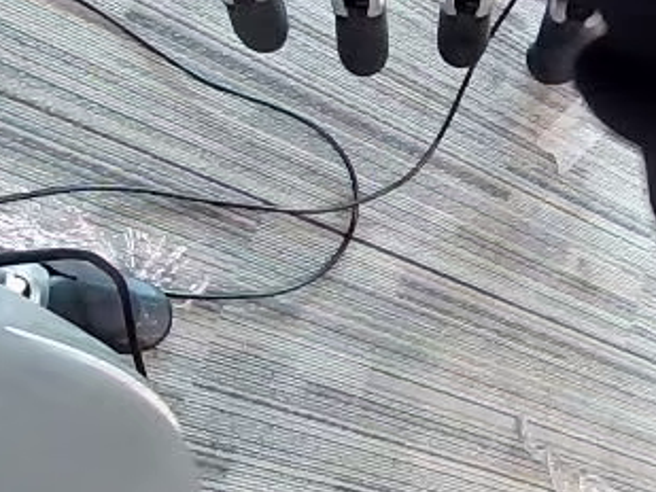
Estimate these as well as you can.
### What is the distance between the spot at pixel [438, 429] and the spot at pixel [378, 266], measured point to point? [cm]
~18.3 centimetres.

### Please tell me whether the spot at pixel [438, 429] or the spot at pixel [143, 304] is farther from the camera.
The spot at pixel [438, 429].

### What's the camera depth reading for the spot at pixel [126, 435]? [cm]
~16.4 centimetres.

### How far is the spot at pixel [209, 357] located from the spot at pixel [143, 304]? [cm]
~8.1 centimetres.

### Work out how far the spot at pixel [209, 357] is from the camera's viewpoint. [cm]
~61.7 centimetres.

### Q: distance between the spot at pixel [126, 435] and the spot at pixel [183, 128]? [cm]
~48.6 centimetres.

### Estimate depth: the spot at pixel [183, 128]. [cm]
~61.5 centimetres.

